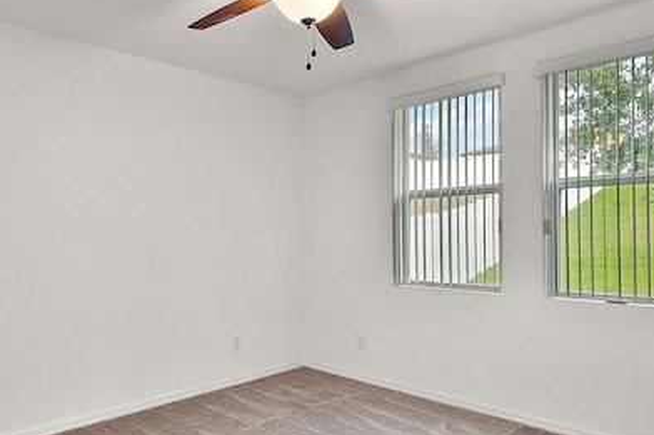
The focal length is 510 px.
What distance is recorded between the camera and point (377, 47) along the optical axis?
364 cm

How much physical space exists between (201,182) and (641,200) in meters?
2.92

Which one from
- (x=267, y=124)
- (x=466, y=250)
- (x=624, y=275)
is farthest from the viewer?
(x=267, y=124)

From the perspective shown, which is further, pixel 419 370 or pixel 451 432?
pixel 419 370

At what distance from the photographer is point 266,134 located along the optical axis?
4580mm

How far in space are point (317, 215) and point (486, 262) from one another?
5.38 feet

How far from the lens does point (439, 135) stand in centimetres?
398

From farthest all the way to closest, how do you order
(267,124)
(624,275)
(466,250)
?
(267,124)
(466,250)
(624,275)

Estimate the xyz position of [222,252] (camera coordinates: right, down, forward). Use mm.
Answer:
(-867, 290, 4162)

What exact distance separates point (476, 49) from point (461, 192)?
3.28 feet

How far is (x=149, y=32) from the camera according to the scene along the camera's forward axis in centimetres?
321

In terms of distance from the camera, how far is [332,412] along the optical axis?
3.54 m

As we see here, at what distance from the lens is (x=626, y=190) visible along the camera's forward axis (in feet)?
10.3

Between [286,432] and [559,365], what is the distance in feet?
5.77

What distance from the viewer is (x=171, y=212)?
12.5 ft

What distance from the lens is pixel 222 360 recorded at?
4.11 metres

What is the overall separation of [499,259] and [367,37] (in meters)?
1.73

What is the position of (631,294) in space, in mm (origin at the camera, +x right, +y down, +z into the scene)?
(1738, 448, 3134)

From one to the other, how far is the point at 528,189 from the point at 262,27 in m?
1.99

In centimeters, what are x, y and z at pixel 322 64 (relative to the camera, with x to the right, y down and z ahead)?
(-5, -115, 395)

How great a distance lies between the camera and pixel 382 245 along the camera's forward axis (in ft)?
14.1

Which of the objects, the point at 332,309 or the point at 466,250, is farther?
the point at 332,309

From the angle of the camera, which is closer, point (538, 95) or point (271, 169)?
point (538, 95)
